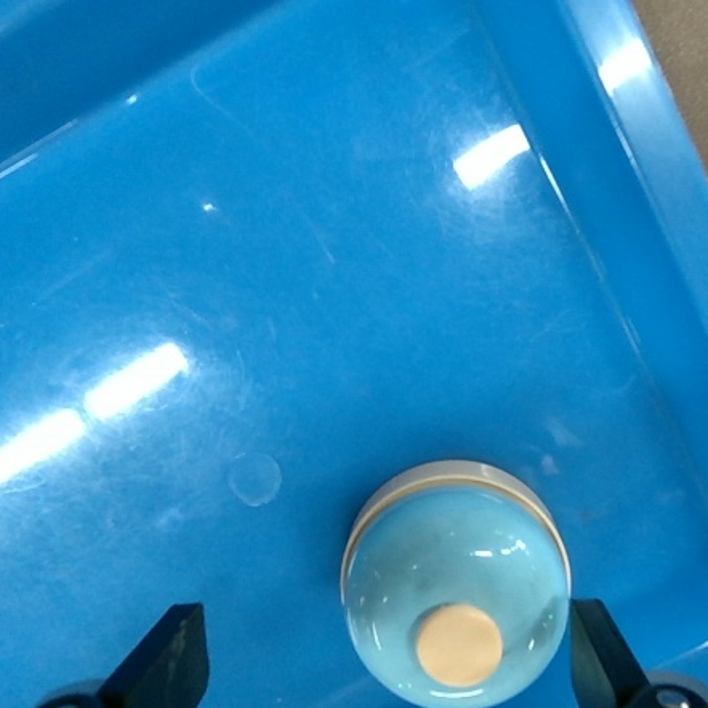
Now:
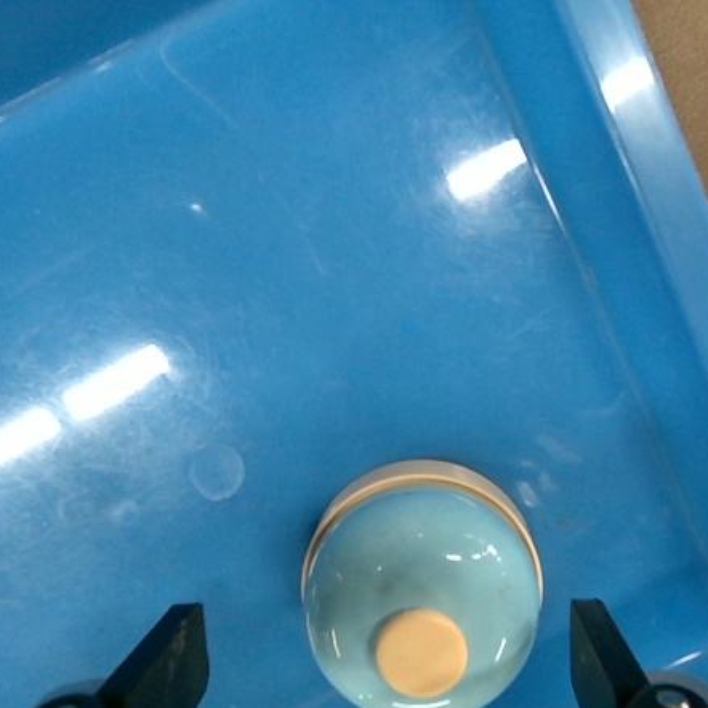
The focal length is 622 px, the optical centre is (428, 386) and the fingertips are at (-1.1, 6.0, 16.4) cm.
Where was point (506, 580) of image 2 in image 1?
[536, 573]
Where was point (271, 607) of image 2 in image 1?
[312, 605]
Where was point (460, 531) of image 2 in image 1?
[489, 528]
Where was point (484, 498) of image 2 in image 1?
[510, 495]
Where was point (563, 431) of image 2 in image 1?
[581, 416]
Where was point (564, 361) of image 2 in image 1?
[576, 343]
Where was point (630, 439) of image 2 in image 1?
[644, 420]
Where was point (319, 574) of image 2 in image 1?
[358, 573]
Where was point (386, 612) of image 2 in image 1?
[424, 608]
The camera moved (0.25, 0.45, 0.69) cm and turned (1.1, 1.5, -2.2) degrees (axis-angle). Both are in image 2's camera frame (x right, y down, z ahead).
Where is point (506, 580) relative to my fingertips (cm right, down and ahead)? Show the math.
Match in image 1: (536, 573)
Lens distortion: small
With the camera's turn undone = (536, 573) rotated by (-1.1, -1.5, 2.2) degrees = (512, 589)
Disparity in y = 589 - 580 = 9 px, too small to triangulate
Depth by eye ≈ 14.5 cm
Right of the camera = (x - centre x) * depth / focal length = (506 - 428) * 14.5 / 622 = 1.8 cm
Down from the camera = (y - centre y) * depth / focal length = (580 - 386) * 14.5 / 622 = 4.5 cm
Offset = (right, down, depth) - fingertips = (1.8, 4.5, 14.5) - (-1.1, 6.0, 16.4) = (2.9, -1.5, -1.9) cm
Would the fingertips close on that exact spot? maybe
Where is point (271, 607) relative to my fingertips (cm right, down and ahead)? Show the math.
Match in image 1: (312, 605)
Lens distortion: small
With the camera's turn undone = (312, 605) rotated by (-1.1, -1.5, 2.2) degrees = (286, 615)
Disparity in x = 286 - 271 = 15 px
Pixels from centre = 286 - 428 = -142 px
Depth = (focal length * move right - pixels from centre * move ahead) / disparity = (622 * 0.25 - (-142) * 0.69) / 15 = (155.5 - (-97.98)) / 15 = 253.48 / 15 = 16.9 cm
Right of the camera = (x - centre x) * depth / focal length = (271 - 428) * 16.9 / 622 = -4.3 cm
Down from the camera = (y - centre y) * depth / focal length = (607 - 386) * 16.9 / 622 = 6.0 cm
Offset = (right, down, depth) - fingertips = (-4.3, 6.0, 16.9) - (-1.1, 6.0, 16.4) = (-3.2, 0.0, 0.5) cm
Would the fingertips close on that exact spot? maybe
